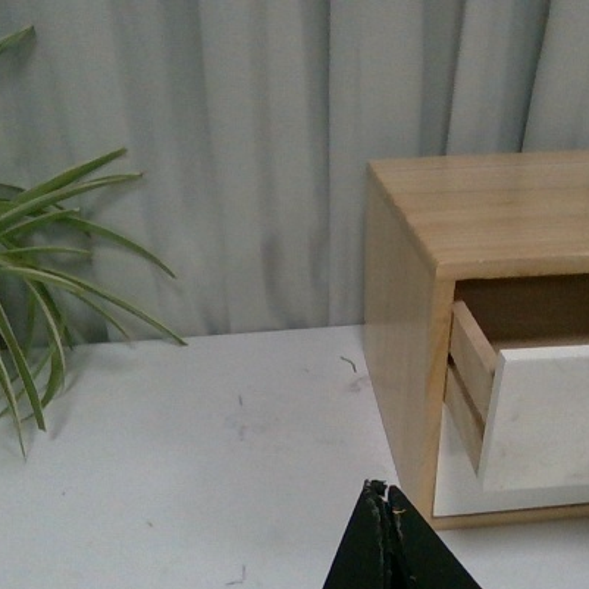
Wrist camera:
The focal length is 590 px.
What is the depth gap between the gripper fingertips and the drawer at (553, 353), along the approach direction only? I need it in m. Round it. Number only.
0.15

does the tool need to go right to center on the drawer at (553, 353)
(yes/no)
yes

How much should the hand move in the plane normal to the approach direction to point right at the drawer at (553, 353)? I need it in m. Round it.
right 0.10, then down 0.06

